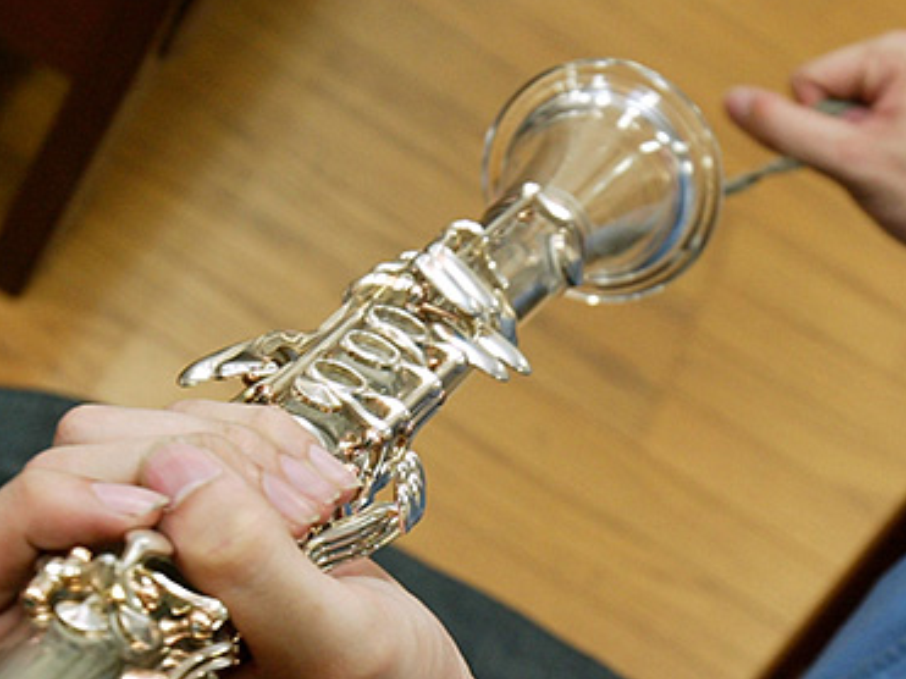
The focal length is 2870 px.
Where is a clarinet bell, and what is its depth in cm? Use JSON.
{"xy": [611, 169], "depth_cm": 92.1}
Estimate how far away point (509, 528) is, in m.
1.459
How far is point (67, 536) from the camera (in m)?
0.679
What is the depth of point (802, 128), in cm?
110.5
